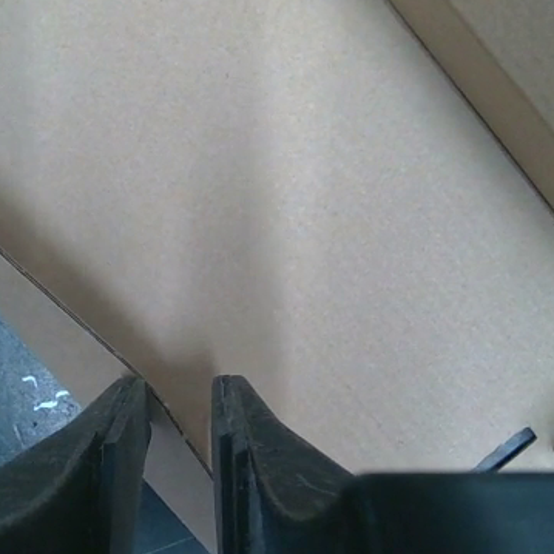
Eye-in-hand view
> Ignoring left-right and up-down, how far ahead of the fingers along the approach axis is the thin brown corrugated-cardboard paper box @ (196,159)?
approx. 2.0 in
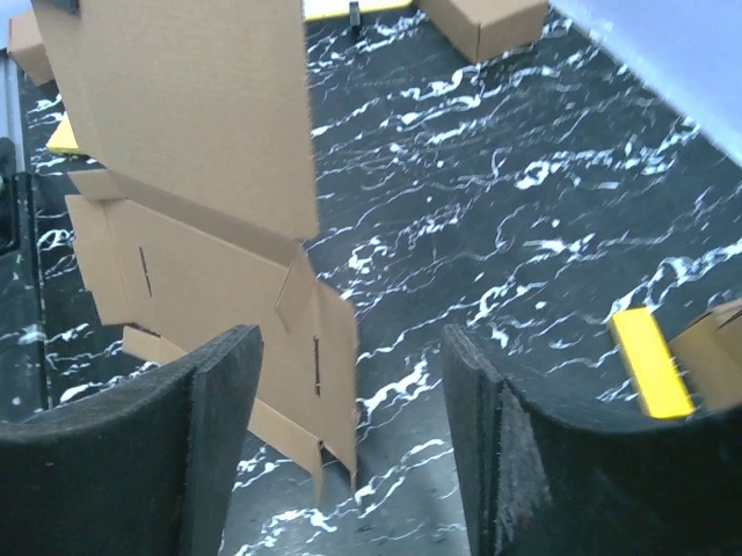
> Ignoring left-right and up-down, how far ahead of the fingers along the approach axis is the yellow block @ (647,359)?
approx. 3.7 in
